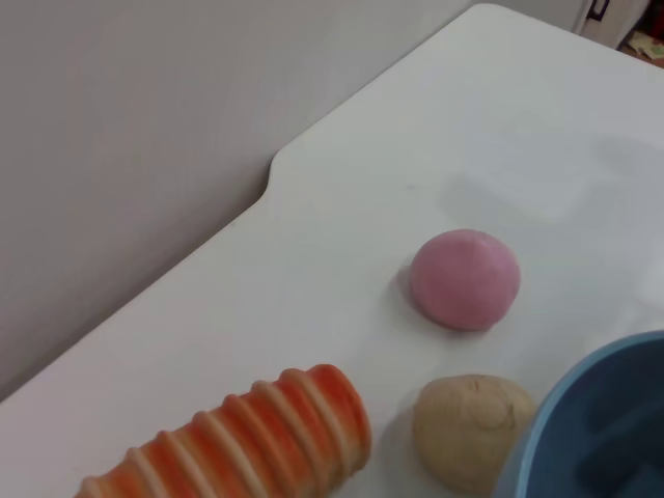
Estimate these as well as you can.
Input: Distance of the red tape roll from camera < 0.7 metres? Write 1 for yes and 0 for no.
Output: This photo doesn't show any red tape roll.
